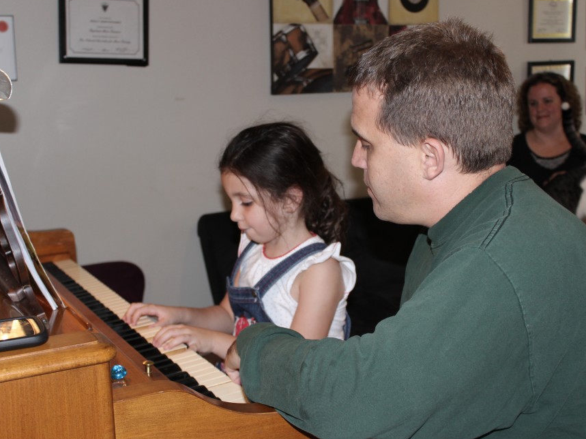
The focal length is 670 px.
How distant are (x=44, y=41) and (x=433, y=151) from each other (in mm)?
2137

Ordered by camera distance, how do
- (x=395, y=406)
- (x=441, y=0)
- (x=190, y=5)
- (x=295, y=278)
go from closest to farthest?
1. (x=395, y=406)
2. (x=295, y=278)
3. (x=190, y=5)
4. (x=441, y=0)

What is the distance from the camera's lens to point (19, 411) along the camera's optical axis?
0.92 meters

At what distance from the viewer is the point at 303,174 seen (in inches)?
71.7

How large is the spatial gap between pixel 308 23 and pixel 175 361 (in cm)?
222

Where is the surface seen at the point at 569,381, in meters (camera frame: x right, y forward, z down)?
(0.39, 0.95, 0.23)

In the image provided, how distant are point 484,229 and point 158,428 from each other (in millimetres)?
593

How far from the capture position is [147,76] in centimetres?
293

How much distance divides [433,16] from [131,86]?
1.71 m

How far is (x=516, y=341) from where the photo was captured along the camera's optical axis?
34.0 inches

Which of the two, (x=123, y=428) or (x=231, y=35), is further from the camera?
(x=231, y=35)

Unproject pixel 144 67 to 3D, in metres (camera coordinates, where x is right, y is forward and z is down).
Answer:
(-0.65, 2.92, -0.66)

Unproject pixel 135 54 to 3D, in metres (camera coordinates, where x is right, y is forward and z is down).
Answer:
(-0.67, 2.88, -0.71)

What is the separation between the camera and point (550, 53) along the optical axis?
4118 mm

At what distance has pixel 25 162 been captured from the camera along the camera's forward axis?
2.75m

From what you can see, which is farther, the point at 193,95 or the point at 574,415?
the point at 193,95

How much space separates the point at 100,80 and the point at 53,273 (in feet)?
3.65

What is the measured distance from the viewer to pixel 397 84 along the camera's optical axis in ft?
3.47

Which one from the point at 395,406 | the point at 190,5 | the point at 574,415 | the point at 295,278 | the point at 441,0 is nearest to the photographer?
the point at 395,406

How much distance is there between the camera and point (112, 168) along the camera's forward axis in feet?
9.62

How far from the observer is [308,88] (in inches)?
131

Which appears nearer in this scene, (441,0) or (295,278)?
(295,278)

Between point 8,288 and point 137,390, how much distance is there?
463 millimetres
